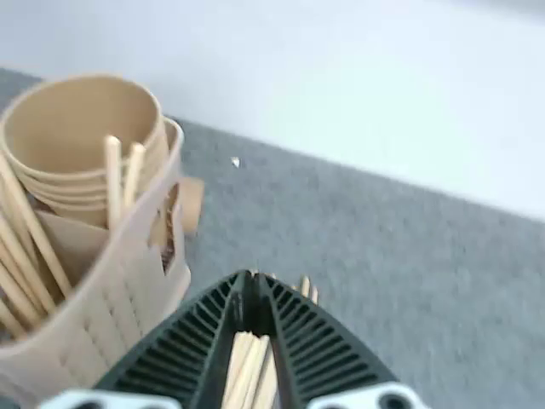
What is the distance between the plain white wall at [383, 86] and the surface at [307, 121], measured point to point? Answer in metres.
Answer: Approximately 0.090 m
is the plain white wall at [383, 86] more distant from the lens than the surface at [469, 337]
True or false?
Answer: True
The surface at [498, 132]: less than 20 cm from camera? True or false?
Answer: False
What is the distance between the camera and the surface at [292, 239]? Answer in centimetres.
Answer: Approximately 37.7 cm
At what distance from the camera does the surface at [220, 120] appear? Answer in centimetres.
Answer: Approximately 46.0 cm
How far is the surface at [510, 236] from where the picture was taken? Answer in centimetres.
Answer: Approximately 41.7 cm
